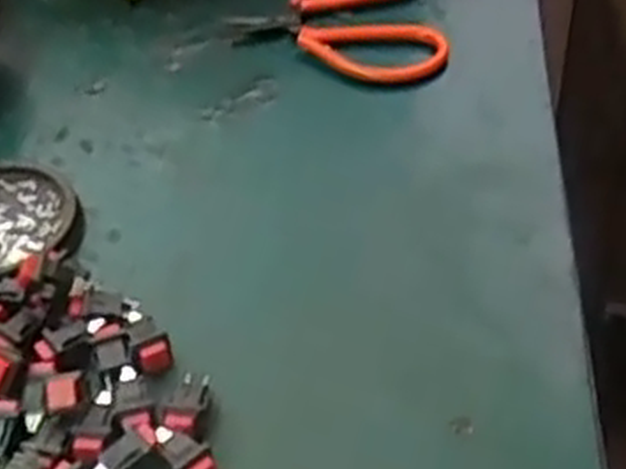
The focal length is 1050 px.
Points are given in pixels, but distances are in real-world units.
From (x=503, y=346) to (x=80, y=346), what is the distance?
15.5 centimetres

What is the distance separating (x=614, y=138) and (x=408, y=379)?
0.640m

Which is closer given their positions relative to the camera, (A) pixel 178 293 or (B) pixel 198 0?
(A) pixel 178 293

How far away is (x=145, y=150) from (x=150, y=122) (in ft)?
0.059

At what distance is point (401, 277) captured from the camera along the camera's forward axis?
419 mm

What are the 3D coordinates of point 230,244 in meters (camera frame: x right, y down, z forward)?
(-0.033, 0.004, 0.429)

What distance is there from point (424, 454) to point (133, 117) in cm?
21.4

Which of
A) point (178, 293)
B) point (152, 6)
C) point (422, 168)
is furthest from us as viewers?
point (152, 6)

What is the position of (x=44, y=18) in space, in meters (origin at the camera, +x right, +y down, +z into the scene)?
(-0.136, -0.110, 0.539)

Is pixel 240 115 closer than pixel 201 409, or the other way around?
pixel 201 409

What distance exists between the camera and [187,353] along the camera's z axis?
39.5 centimetres

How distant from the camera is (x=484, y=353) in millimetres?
392

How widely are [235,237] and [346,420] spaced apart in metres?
0.095

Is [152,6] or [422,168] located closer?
[422,168]

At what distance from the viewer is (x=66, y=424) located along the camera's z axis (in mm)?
370

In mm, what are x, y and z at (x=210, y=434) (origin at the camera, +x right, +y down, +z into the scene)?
(-35, 69, 376)

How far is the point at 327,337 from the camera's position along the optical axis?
0.398m

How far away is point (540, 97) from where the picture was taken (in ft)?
1.592

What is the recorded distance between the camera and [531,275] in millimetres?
417

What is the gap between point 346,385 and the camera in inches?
15.15

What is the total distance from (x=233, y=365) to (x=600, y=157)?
2.209 ft

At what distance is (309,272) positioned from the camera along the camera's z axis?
41.7 centimetres

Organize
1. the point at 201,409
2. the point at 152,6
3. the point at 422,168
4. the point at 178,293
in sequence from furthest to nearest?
the point at 152,6 → the point at 422,168 → the point at 178,293 → the point at 201,409
